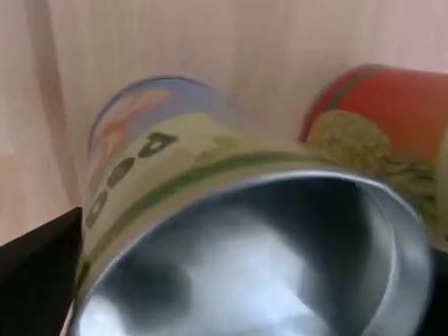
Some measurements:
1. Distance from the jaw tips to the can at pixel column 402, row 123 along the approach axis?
Around 1.5 cm to go.
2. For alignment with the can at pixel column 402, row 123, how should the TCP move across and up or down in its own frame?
Go 6.9 cm right and 2.9 cm up.
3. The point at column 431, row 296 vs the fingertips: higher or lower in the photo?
The point at column 431, row 296 is lower in the photo.
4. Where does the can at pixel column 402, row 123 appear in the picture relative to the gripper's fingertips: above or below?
In the picture, the can at pixel column 402, row 123 is above the gripper's fingertips.
